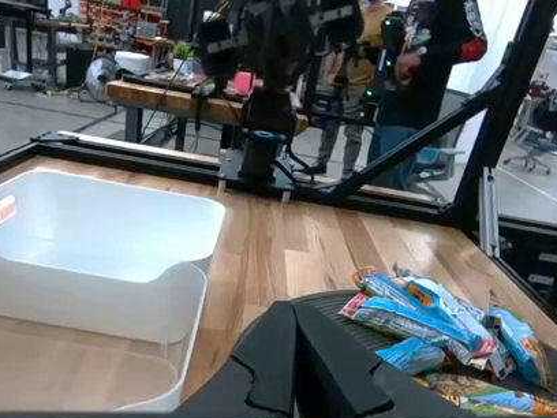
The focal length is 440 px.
What advance is still needed to bring the fingertips level with the white bin at pixel [89, 247]? No need to be exact.

Roughly 0.33m

In 3D, how far are the fingertips from the blue wrapper at pixel [414, 357]? No need to be exact.

Roughly 0.30m

How far must I translate sideways so my jaws align with the white bin at pixel [89, 247]? No need to be exact.

0.19m left

